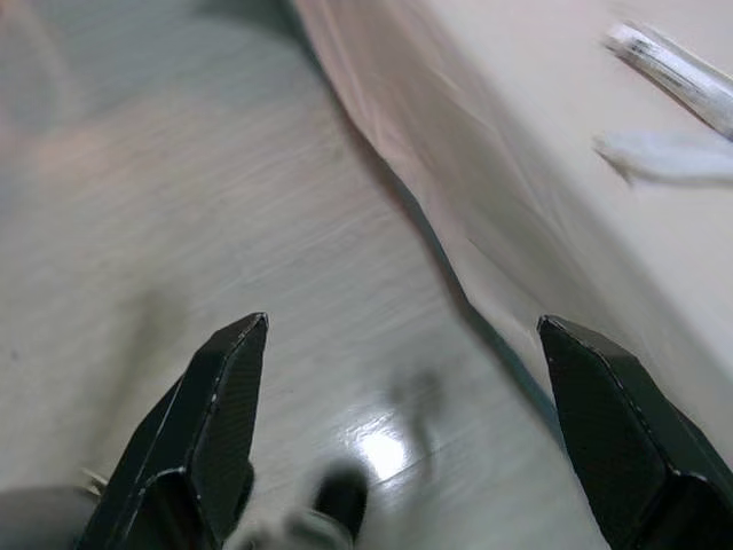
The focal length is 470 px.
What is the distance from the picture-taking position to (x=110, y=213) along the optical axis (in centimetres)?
83.9

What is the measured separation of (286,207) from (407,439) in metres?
0.43

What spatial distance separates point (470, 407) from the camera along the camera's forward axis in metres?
0.65

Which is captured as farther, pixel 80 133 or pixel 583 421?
pixel 80 133

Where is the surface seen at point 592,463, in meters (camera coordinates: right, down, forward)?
(0.042, 0.036, 0.087)

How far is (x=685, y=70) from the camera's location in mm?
282

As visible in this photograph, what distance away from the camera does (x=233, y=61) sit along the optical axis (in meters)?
0.93

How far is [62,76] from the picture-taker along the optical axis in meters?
0.94

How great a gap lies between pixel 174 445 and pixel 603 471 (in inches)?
2.88

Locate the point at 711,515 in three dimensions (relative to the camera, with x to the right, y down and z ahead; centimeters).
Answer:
(4.8, 3.4, 6.5)

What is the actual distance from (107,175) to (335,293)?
49.6 cm

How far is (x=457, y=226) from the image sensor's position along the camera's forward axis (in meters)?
0.44

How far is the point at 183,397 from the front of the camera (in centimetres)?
7.7

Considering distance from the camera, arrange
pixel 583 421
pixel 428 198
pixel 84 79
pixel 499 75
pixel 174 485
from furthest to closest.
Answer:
pixel 84 79, pixel 428 198, pixel 499 75, pixel 583 421, pixel 174 485

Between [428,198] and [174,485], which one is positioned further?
[428,198]

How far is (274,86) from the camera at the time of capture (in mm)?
902

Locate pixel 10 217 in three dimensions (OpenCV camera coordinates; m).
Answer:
(-0.656, -0.097, 0.852)

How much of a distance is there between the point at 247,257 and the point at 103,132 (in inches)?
15.71

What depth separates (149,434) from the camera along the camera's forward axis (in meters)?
0.07

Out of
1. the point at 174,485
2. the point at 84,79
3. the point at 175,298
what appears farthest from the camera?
the point at 84,79

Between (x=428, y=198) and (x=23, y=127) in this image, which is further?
(x=23, y=127)

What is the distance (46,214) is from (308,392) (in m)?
0.60

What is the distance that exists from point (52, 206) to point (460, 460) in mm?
831
